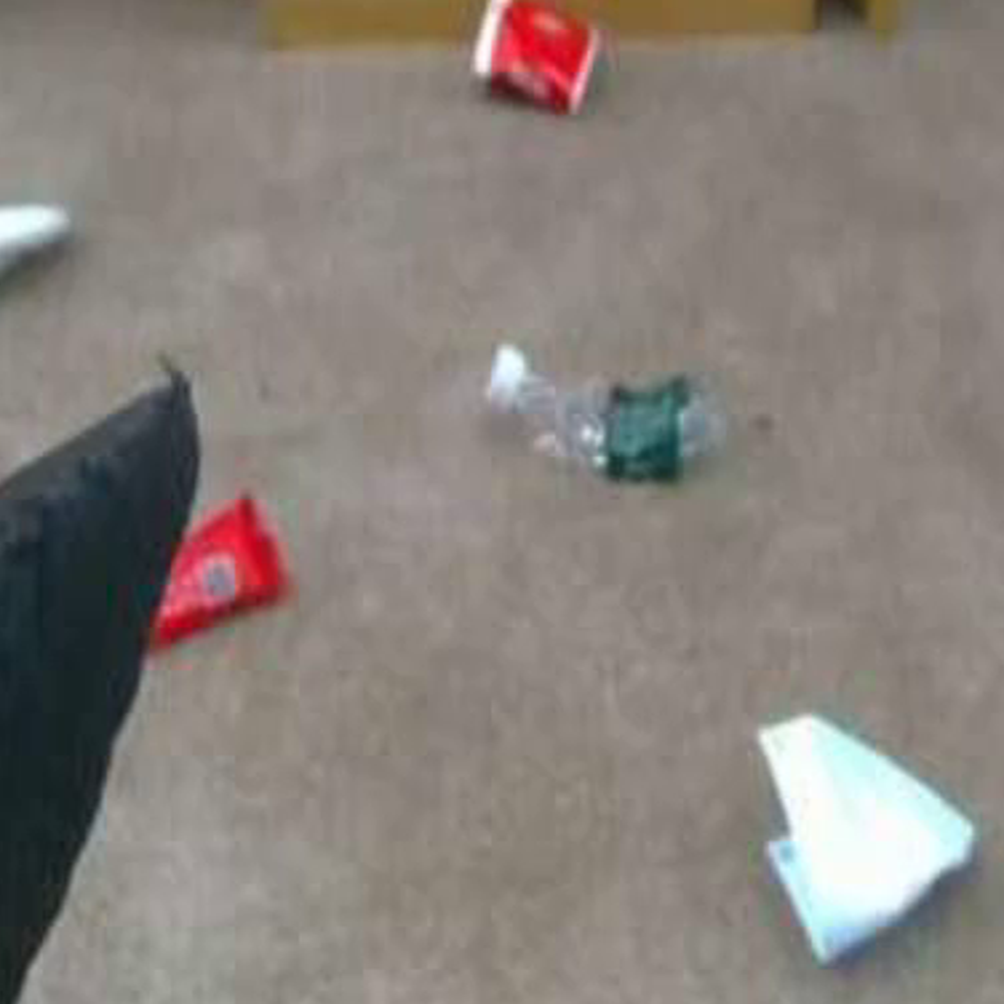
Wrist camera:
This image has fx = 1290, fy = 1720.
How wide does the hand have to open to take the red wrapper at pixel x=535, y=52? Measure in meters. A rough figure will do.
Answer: 0.1 m.
